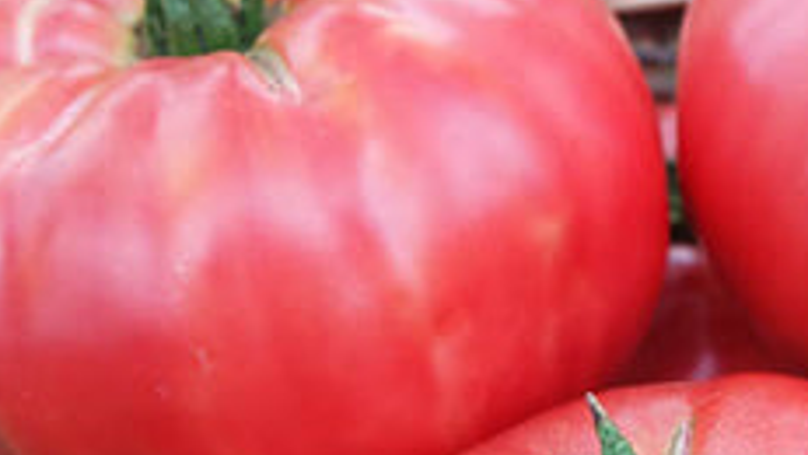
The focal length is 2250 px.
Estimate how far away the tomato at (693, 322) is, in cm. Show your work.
Endpoints: (626, 368), (784, 367)
Physical size ≈ 2.3 cm
Apparent size = √((784 - 626)² + (368 - 367)²) = 158 px
Depth = focal length · physical size / apparent size = 2250 · 2.3 / 158 = 32.8 cm
